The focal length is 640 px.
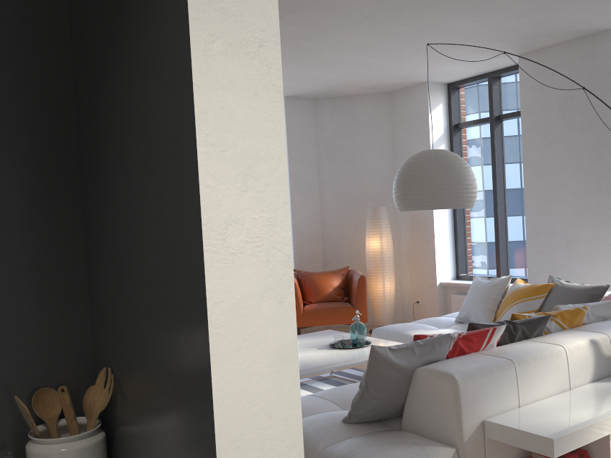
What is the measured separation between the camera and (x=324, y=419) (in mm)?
3165

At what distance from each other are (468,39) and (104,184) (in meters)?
5.18

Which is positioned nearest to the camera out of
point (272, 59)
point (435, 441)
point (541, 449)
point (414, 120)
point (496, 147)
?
point (272, 59)

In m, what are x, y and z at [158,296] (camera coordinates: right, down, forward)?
(-0.24, 0.11, 1.07)

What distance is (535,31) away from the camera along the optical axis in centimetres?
565

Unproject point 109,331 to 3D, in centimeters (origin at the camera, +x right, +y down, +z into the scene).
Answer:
(-40, 21, 130)

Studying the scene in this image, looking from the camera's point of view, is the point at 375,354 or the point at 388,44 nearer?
the point at 375,354

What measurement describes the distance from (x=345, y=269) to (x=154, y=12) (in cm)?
670

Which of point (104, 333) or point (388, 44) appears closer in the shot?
point (104, 333)

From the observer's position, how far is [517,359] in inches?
119

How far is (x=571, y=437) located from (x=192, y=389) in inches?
85.3

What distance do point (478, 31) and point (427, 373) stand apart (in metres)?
3.70

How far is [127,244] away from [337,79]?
632 centimetres

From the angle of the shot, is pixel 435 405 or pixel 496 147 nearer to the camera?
pixel 435 405

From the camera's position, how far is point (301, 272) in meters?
7.55

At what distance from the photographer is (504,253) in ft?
23.9

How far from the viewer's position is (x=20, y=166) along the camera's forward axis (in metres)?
1.34

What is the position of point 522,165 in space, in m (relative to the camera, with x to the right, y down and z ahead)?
(2.43, -0.71, 7.07)

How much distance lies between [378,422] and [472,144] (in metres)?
5.20

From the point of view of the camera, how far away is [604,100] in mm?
5759

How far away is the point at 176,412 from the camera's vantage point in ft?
3.38

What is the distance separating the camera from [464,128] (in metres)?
7.75

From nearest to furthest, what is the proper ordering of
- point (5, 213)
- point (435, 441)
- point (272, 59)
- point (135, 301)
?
point (272, 59) → point (135, 301) → point (5, 213) → point (435, 441)
